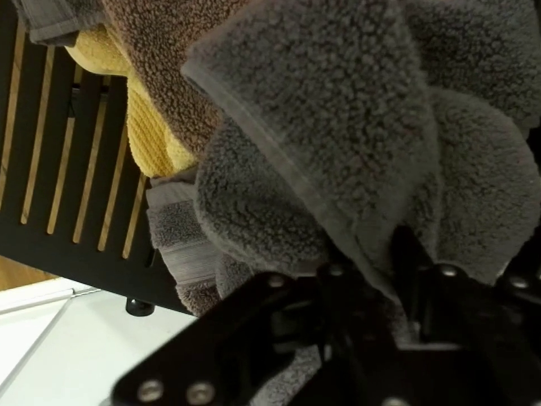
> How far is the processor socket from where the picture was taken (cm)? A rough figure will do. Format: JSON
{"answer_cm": null}
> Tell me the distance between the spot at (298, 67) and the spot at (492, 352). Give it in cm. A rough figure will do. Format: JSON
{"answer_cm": 11}
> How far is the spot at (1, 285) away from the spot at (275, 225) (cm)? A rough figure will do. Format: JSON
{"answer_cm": 98}
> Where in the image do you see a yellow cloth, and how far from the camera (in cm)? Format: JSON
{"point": [151, 136], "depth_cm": 41}
